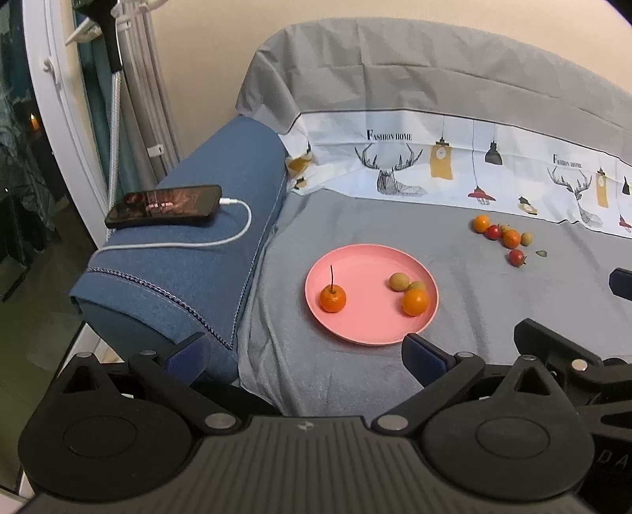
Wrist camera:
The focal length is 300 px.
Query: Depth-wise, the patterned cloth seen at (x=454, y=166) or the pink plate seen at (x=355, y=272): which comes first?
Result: The pink plate
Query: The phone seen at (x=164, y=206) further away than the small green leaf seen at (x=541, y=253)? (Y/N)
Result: N
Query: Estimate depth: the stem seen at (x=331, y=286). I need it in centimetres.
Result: 41.1 cm
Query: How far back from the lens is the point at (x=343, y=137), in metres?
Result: 0.730 m
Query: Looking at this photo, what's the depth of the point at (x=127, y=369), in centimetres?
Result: 8.3 cm
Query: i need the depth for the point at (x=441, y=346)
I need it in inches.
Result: 14.4 in
